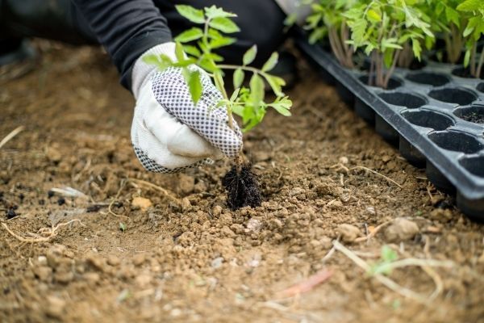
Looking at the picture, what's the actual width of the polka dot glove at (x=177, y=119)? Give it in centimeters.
Close to 10.2 cm.
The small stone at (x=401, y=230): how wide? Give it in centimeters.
Close to 2.2 cm.
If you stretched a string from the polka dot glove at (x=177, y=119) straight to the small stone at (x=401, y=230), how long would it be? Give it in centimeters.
Looks like 24.9 cm.
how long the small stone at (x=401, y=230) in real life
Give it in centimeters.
Approximately 3.2 cm.
